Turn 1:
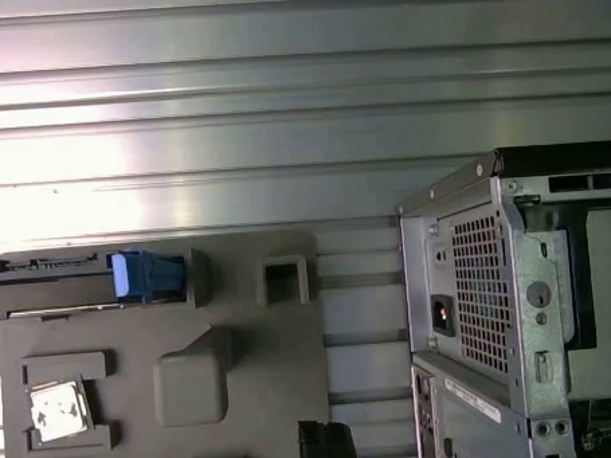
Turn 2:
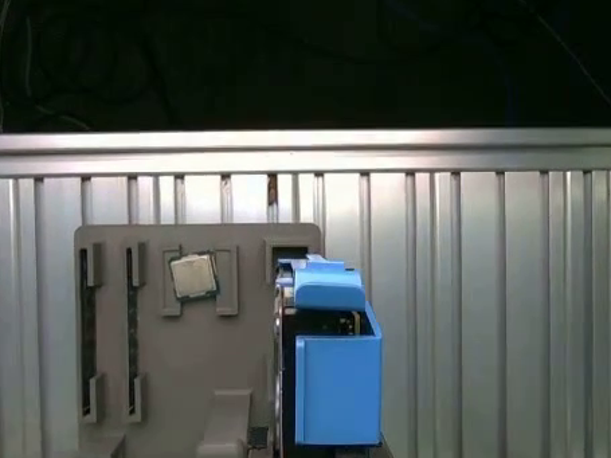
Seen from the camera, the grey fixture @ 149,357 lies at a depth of 436 mm.
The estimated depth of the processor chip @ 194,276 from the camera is 429 mm.
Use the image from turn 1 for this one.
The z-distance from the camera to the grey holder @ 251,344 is 356 mm.
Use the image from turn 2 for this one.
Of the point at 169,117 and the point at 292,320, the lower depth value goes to the point at 292,320.
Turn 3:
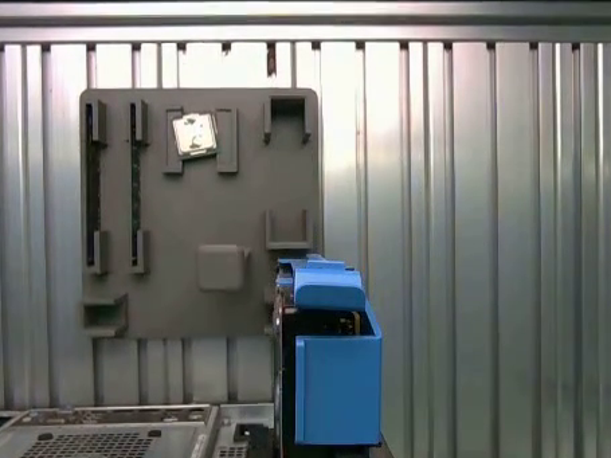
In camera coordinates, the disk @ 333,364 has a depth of 119 mm.
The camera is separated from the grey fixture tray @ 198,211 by 457 mm.
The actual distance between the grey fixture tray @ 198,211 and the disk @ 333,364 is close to 355 mm.
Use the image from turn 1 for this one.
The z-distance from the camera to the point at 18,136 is 367 mm.
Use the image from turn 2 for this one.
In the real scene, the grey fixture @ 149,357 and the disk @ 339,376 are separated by 357 mm, point to point.
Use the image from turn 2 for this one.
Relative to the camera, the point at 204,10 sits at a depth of 1260 mm.
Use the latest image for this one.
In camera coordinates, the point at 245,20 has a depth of 471 mm.
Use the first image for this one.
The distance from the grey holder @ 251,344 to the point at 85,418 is 117 mm.
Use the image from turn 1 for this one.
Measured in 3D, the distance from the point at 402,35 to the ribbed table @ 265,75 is 103 mm.
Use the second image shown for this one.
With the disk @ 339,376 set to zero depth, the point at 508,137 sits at 351 mm.
